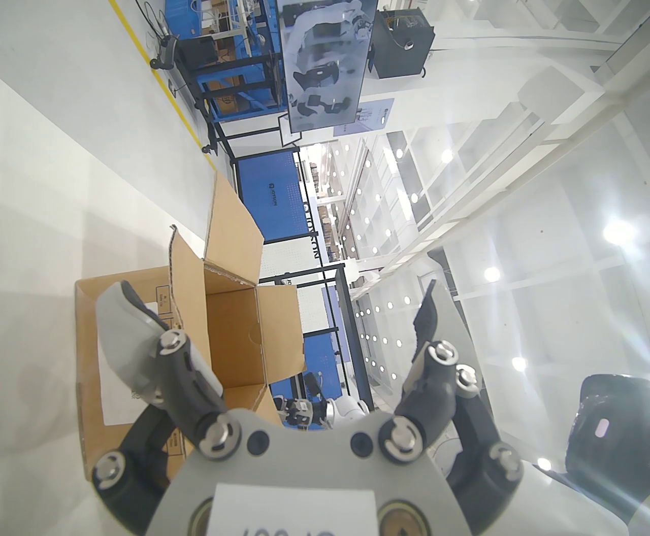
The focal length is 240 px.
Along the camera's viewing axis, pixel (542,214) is 388.5 centimeters out.
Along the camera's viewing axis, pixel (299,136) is 343.4 centimeters out.
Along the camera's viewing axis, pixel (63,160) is 28.7 centimeters out.
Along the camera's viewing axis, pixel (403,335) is 580.5 centimeters out.
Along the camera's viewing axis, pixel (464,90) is 319.4 centimeters out.
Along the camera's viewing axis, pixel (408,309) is 582.7 centimeters out.
